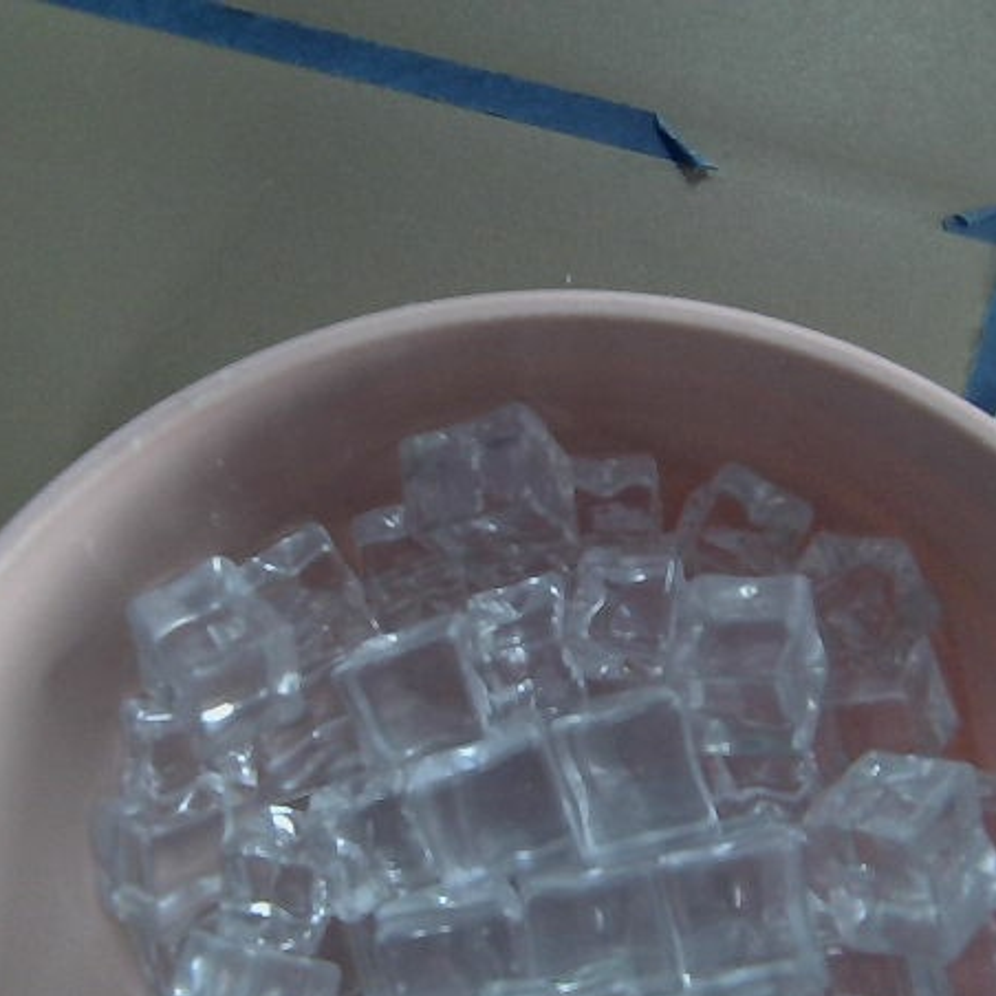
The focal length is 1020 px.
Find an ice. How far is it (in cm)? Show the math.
Pixel: (911, 875)
Endpoints: (819, 887), (984, 832)
Size in pixels = √((984 - 819)² + (887 - 832)²) = 174 px
Physical size ≈ 2.7 cm
Distance = focal length · physical size / size in pixels = 1020 · 2.7 / 174 = 15.8 cm
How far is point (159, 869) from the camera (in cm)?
17.9
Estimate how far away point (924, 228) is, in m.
0.23
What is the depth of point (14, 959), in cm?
16.8
